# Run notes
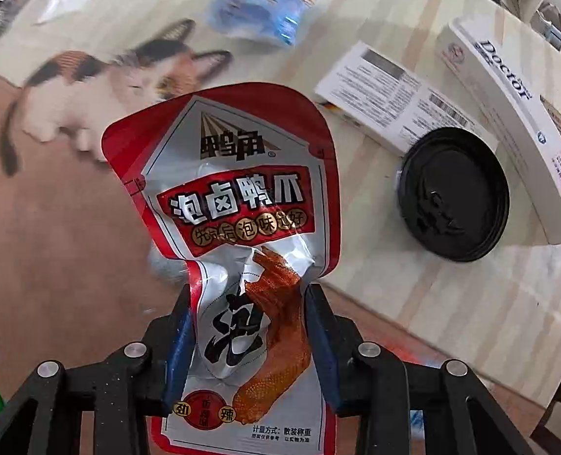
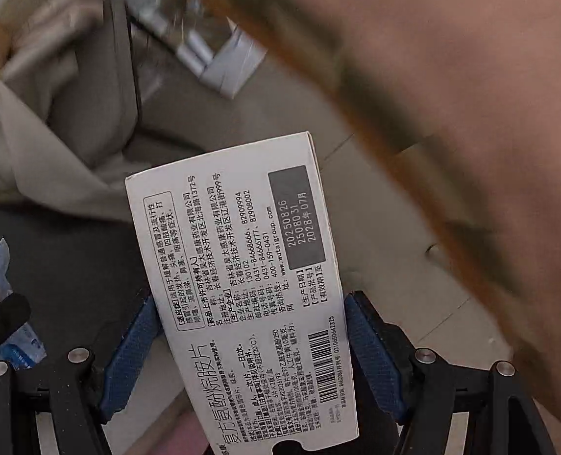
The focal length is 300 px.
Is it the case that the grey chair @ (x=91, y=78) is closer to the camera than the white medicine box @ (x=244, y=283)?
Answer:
nope
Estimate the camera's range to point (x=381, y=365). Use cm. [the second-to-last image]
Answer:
The z-distance from the camera to point (x=381, y=365) is 6.9 centimetres.
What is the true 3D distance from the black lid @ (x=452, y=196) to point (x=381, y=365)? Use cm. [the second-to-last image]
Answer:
Point (x=381, y=365) lies at a distance from the black lid @ (x=452, y=196) of about 14.6 centimetres.
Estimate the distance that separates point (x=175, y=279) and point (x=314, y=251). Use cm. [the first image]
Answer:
In the real scene, point (x=175, y=279) and point (x=314, y=251) are separated by 12.4 centimetres, point to point.
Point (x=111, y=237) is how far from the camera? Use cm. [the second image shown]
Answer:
Along the camera's viewing axis, point (x=111, y=237) is 66.9 centimetres out.
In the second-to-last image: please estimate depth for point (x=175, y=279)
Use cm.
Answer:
The distance between the lens and point (x=175, y=279) is 19.4 centimetres.
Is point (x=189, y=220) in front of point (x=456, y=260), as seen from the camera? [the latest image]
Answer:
yep
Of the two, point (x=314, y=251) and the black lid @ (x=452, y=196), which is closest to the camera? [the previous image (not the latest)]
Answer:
Of point (x=314, y=251) and the black lid @ (x=452, y=196), the camera is closer to point (x=314, y=251).
